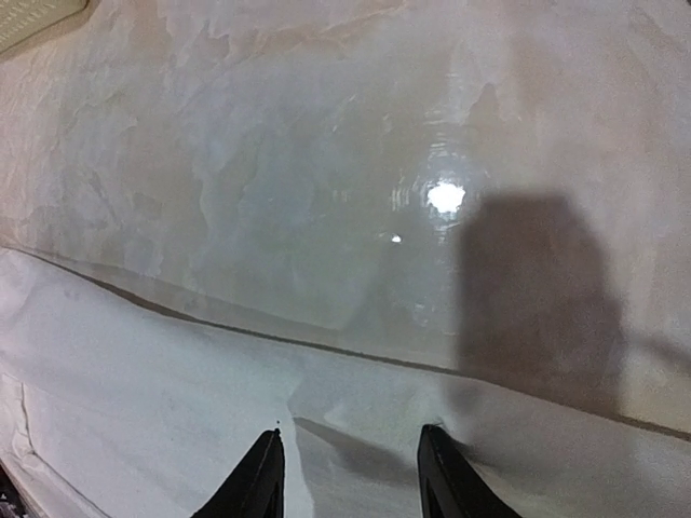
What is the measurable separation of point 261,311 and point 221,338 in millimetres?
21

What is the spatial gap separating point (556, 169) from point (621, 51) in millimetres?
43

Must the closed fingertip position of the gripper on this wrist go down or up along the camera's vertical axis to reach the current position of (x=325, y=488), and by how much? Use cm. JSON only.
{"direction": "down", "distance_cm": 2.6}

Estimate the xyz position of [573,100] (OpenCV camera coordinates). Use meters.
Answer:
(0.060, -0.041, 0.079)

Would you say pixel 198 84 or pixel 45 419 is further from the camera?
pixel 45 419

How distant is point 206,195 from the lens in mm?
120

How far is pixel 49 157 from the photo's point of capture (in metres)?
0.167

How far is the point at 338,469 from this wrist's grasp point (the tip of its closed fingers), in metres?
0.022

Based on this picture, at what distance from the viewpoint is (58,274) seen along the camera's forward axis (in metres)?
0.162

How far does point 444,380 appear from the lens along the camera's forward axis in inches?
3.72

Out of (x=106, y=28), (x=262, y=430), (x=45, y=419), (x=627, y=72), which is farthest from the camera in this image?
(x=45, y=419)

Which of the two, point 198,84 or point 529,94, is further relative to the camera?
point 198,84

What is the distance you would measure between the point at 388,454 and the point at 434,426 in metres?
0.023

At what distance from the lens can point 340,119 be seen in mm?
102

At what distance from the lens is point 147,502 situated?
0.488 ft

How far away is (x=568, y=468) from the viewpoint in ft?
0.268

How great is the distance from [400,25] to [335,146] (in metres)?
0.043

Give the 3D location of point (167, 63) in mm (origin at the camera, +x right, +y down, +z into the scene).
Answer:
(-75, -81, 127)

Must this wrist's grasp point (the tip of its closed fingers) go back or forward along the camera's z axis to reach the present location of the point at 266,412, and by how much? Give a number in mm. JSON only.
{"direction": "forward", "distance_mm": 22}

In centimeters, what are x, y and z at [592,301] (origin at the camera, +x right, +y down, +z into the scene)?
(6.3, 1.1, 8.0)

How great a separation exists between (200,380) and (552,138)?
139 mm

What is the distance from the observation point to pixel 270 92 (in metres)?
0.109

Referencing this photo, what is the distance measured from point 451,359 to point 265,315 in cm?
5.8

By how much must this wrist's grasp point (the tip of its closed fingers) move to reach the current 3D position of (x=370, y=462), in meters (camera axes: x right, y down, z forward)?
(0.006, 0.011, 0.010)

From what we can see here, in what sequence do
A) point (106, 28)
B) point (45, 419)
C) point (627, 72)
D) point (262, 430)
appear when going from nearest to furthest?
point (627, 72)
point (262, 430)
point (106, 28)
point (45, 419)

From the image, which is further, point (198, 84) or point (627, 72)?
point (198, 84)

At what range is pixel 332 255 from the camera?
10.4 centimetres
